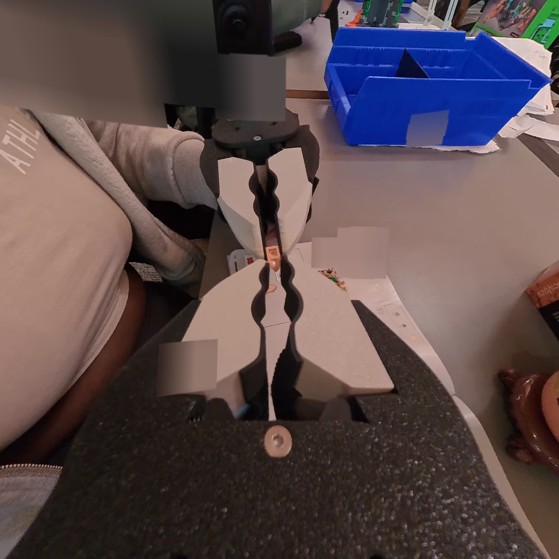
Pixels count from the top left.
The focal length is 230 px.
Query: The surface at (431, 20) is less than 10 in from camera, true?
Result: Nope
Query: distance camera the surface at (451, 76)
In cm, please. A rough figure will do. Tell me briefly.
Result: Along the camera's viewing axis, the surface at (451, 76) is 50 cm out.
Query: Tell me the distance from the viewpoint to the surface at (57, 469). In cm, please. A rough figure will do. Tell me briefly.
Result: The surface at (57, 469) has a depth from the camera of 16 cm.
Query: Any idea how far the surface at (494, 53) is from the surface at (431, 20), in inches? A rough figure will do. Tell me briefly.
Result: Going straight from the surface at (494, 53) to the surface at (431, 20) covers 27 in.
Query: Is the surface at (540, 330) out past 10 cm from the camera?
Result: Yep
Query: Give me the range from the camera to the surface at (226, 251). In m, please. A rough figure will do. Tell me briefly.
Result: The estimated depth of the surface at (226, 251) from the camera is 0.29 m.
